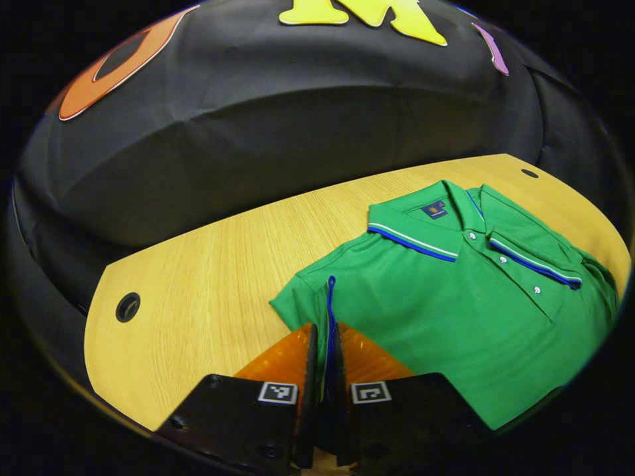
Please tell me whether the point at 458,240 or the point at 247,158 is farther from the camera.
The point at 247,158
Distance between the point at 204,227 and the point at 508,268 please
37.4 centimetres
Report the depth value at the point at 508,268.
13.4 centimetres
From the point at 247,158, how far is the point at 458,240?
27.6 centimetres
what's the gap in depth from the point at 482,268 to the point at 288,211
12.3 centimetres
